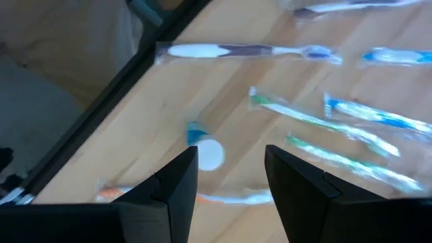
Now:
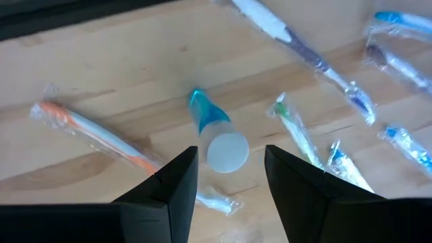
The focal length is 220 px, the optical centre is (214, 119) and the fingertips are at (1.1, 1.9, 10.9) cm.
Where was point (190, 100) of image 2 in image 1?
[189, 133]
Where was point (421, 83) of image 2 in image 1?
[361, 5]
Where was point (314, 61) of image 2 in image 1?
[257, 51]
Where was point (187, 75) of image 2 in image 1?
[178, 118]
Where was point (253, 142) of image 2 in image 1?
[255, 133]
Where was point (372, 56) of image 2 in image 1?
[301, 16]
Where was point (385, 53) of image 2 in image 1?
[310, 7]
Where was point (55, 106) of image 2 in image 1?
[107, 189]
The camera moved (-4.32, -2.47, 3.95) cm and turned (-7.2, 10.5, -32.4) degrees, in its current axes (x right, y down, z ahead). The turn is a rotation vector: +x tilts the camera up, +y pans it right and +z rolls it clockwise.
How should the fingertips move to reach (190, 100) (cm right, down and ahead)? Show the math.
Match in image 1: (189, 133)
Lens distortion: small
With the camera's turn undone = (189, 133) rotated by (7.2, -10.5, 32.4) degrees = (153, 79)
Parallax in x = 153 − 190 = -37 px
Pixels from centre = 153 − 214 = -61 px
Depth = (focal length × move right − pixels from centre × move ahead) ÷ parallax = (220 × (-4.32) − (-61) × 3.95) ÷ (-37) = (-950.4 − (-240.95)) ÷ (-37) = -709.45 ÷ (-37) = 19.2 cm
Right of the camera = (x − centre x) × depth ÷ focal length = (190 − 214) × 19.2 ÷ 220 = -2.1 cm
Down from the camera = (y − centre y) × depth ÷ focal length = (100 − 119) × 19.2 ÷ 220 = -1.7 cm
Offset = (right, down, depth) − fingertips = (-2.1, -1.7, 19.2) − (1.1, 1.9, 10.9) = (-3.2, -3.6, 8.3) cm
Between the fingers? no
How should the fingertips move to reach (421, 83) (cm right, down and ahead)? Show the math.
Match in image 1: (361, 5)
Lens distortion: small
With the camera's turn undone = (361, 5) rotated by (7.2, -10.5, 32.4) degrees = (356, 67)
Parallax in x = 356 − 421 = -65 px
Pixels from centre = 356 − 214 = 142 px
Depth = (focal length × move right − pixels from centre × move ahead) ÷ parallax = (220 × (-4.32) − 142 × 3.95) ÷ (-65) = (-950.4 − 560.9) ÷ (-65) = -1511.3 ÷ (-65) = 23.3 cm
Right of the camera ≈ 22.2 cm
Down from the camera ≈ -3.8 cm
Offset = (right, down, depth) − fingertips = (22.2, -3.8, 23.3) − (1.1, 1.9, 10.9) = (21.1, -5.7, 12.4) cm
Between the fingers? no
